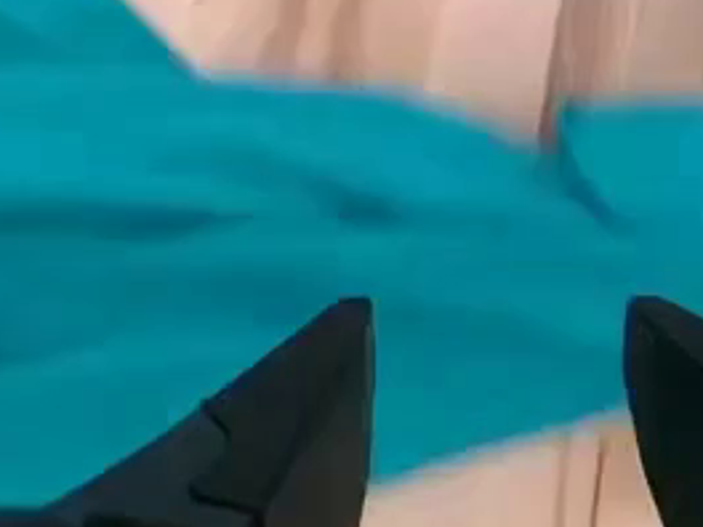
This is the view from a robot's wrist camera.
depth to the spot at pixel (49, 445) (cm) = 27.0
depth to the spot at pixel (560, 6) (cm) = 33.9
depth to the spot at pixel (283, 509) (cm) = 6.5
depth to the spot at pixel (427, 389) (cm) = 29.5
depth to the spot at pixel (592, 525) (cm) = 29.4
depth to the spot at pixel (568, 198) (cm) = 30.9
